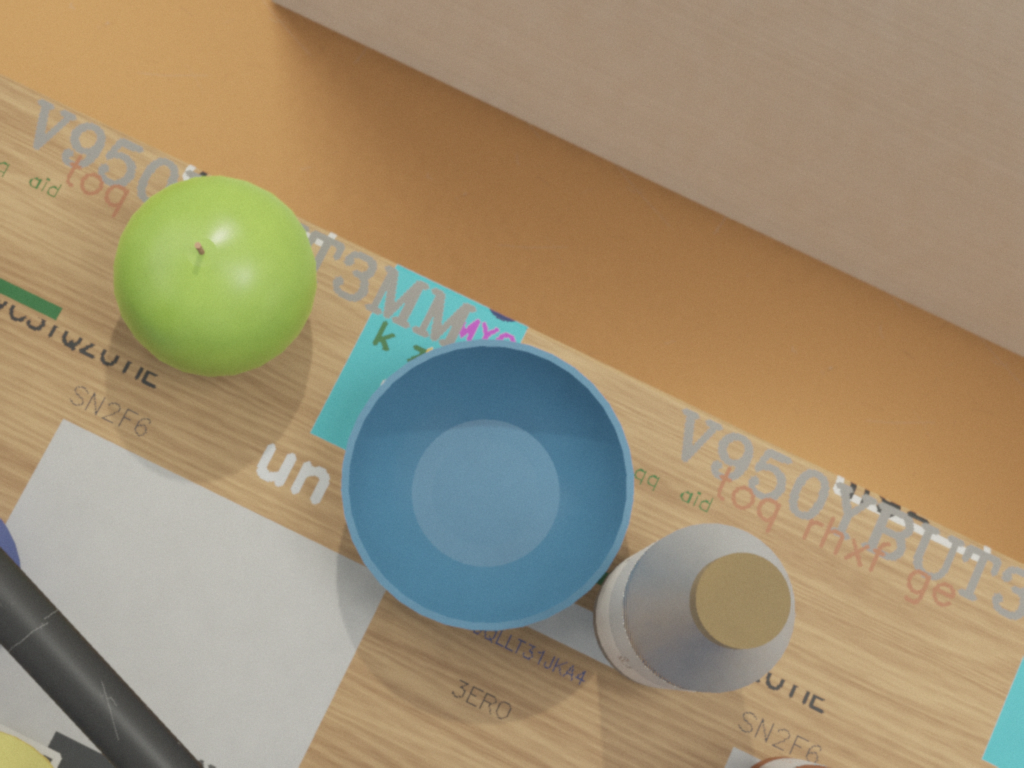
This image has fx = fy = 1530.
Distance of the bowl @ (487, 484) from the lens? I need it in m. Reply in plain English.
From the viewpoint of this photo, the bowl @ (487, 484) is 0.665m away.

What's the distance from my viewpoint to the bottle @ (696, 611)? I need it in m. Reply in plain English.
The bottle @ (696, 611) lies at roughly 0.478m from the camera.

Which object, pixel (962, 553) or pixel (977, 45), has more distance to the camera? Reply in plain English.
For pixel (962, 553) versus pixel (977, 45), the deeper object is pixel (977, 45).

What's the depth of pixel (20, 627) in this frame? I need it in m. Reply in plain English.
Pixel (20, 627) appears at a camera distance of 0.515m.

